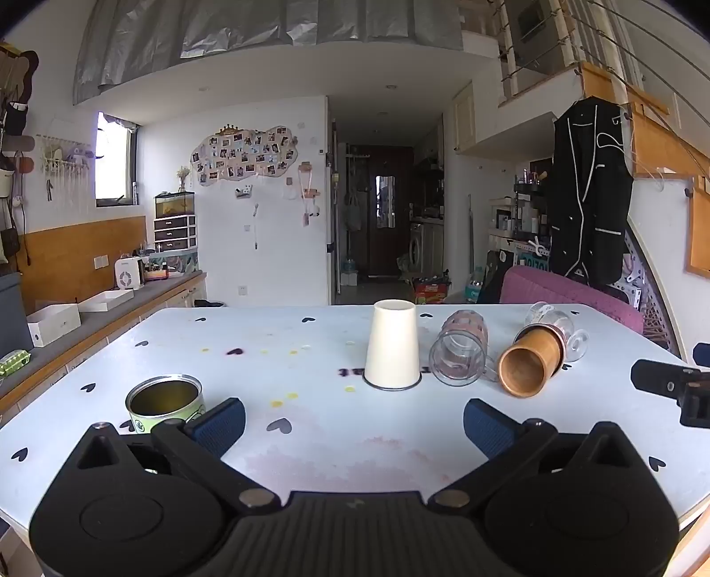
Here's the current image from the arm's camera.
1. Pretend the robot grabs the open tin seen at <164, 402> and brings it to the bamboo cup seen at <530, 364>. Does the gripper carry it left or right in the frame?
right
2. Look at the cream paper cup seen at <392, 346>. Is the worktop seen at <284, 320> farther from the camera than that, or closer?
farther
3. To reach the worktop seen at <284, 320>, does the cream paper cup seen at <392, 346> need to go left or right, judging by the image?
left
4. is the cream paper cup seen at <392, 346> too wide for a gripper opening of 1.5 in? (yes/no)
Yes.
